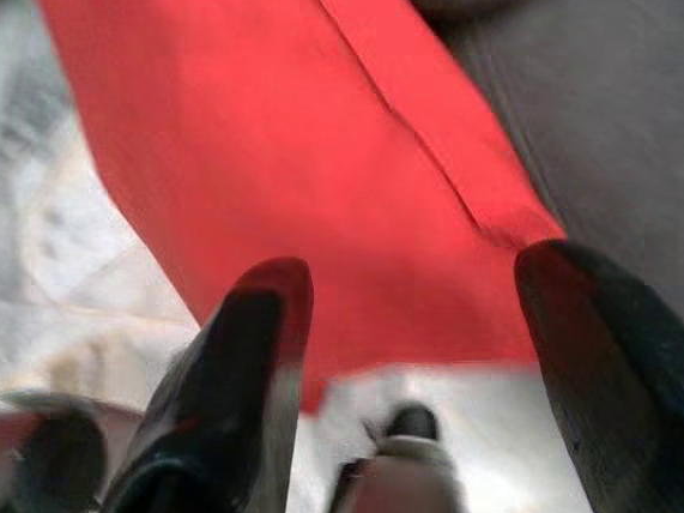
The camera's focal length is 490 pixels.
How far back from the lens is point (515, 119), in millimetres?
228 millimetres
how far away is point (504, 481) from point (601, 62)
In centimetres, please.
48.1 centimetres
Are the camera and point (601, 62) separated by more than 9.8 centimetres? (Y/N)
Y
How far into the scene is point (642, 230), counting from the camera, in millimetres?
217 millimetres
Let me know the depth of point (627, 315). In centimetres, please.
6.6 centimetres
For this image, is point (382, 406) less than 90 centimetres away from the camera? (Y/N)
Y
